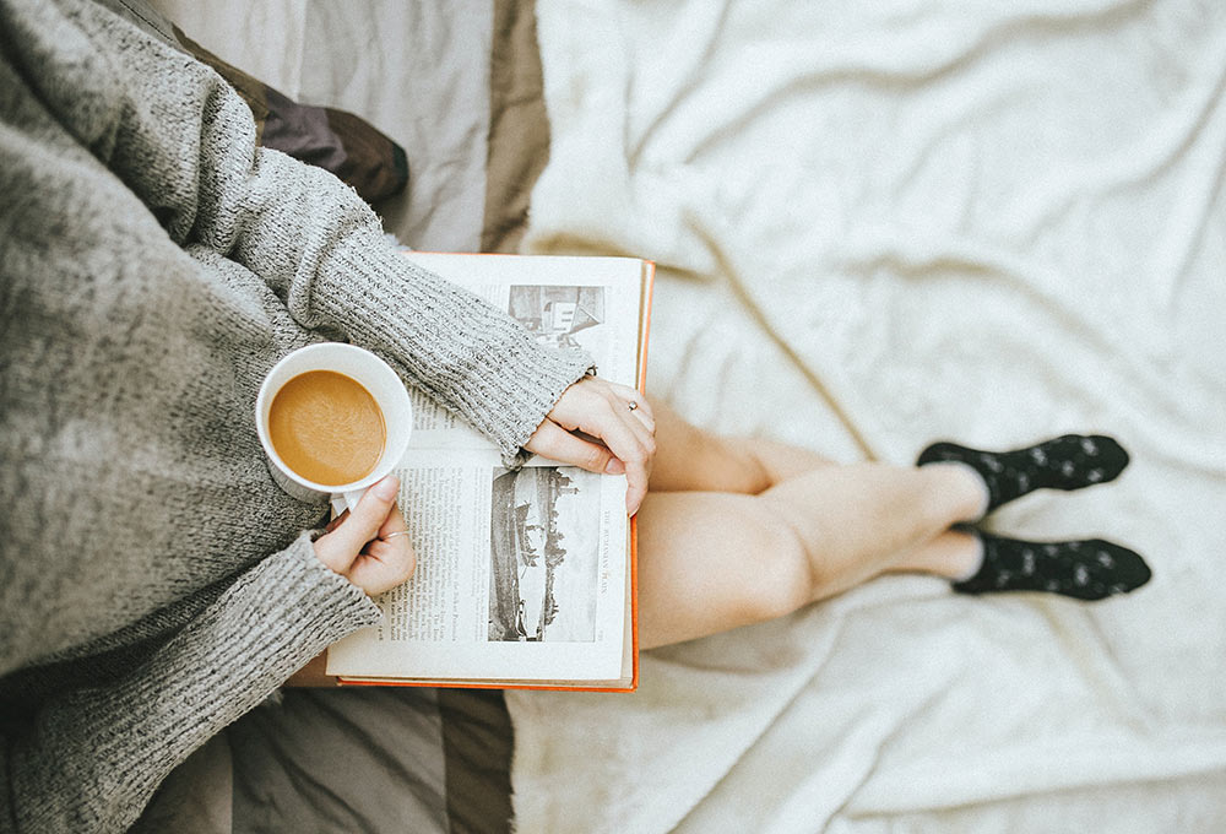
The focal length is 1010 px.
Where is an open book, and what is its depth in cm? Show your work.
Pixel: (517, 525)
Opposite edges: (477, 683), (573, 260)
Span in the image = sqrt((573 - 477)^2 + (683 - 260)^2) = 434 px
Actual span: about 30.8 cm
Distance = focal length * actual span / span in the image = 1010 * 30.8 / 434 = 71.7 cm
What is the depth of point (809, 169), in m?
1.037
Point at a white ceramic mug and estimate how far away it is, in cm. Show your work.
Pixel: (369, 382)
Opposite edges: (318, 498), (352, 345)
Span in the image = sqrt((352 - 318)^2 + (498 - 345)^2) = 157 px
Actual span: about 10.0 cm
Distance = focal length * actual span / span in the image = 1010 * 10.0 / 157 = 64.3 cm
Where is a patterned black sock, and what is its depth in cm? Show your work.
Pixel: (1036, 464)
Opposite edges: (916, 464), (1127, 461)
Span in the image = sqrt((1127 - 916)^2 + (464 - 461)^2) = 211 px
Actual span: about 20.7 cm
Distance = focal length * actual span / span in the image = 1010 * 20.7 / 211 = 99.1 cm
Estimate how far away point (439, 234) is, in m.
0.937
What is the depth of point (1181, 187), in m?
1.051
